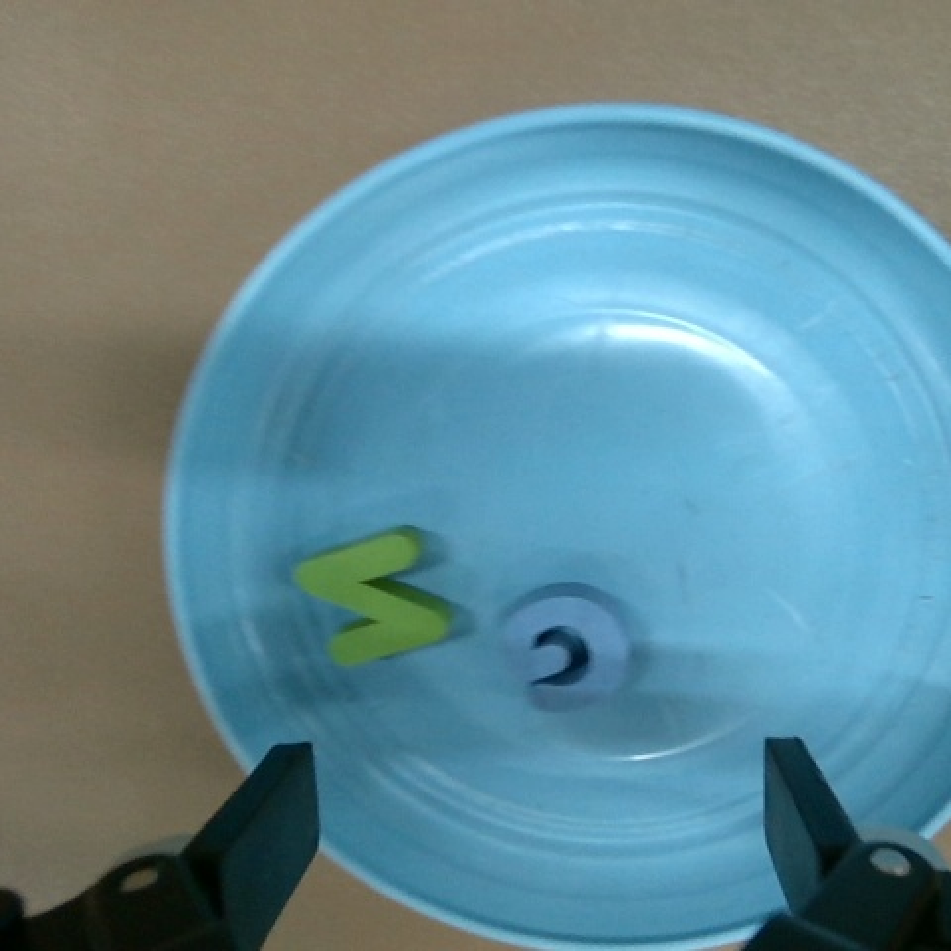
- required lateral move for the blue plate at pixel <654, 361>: right
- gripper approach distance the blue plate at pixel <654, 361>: 0.9 inches
